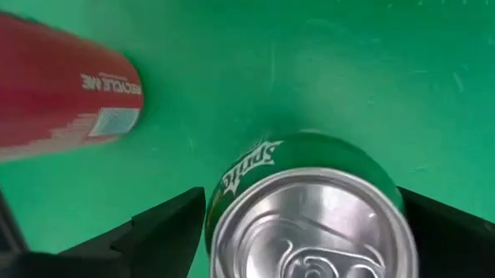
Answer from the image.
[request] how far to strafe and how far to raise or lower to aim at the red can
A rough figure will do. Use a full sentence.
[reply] To point right at the red can, I need to shift 96 millimeters left and 38 millimeters up.
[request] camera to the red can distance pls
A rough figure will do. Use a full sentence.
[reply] The distance between the lens and the red can is 117 millimeters.
